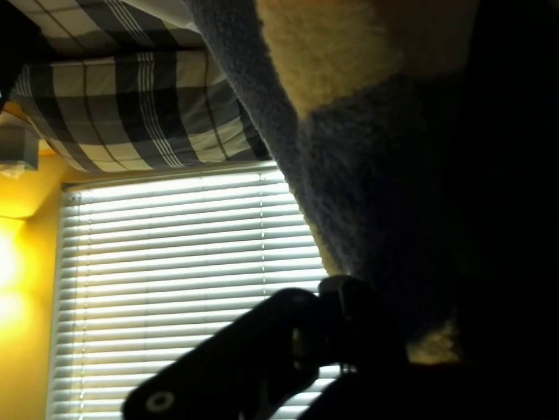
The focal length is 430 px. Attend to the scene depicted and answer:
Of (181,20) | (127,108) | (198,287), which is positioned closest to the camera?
(181,20)

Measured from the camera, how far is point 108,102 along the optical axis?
1.054 meters

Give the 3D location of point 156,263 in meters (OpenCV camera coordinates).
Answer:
(-0.417, 0.182, 1.481)

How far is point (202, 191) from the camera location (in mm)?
1499

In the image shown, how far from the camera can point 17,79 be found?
3.445 ft

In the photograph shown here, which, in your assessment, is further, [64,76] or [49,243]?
[49,243]

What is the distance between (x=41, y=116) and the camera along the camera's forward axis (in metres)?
1.105

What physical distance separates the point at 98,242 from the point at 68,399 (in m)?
0.525

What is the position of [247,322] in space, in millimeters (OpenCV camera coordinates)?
(-8, 28, 108)

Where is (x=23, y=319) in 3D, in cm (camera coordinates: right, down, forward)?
(-89.4, 38.5, 154.0)

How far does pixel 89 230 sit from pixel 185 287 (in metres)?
0.436

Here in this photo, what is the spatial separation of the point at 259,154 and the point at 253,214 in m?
0.311

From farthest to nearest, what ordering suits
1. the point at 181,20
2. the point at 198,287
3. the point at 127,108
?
1. the point at 198,287
2. the point at 127,108
3. the point at 181,20

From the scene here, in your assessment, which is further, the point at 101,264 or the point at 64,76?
the point at 101,264

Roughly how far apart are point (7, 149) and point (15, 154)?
2.9 centimetres

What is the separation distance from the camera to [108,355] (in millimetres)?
1449

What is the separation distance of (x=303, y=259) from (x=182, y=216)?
456 millimetres

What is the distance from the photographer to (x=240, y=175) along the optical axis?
1.480 meters

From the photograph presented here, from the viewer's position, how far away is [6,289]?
5.178 ft

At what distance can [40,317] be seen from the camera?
1.529 meters

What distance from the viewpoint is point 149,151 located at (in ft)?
3.705

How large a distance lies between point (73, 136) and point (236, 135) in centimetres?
41.7
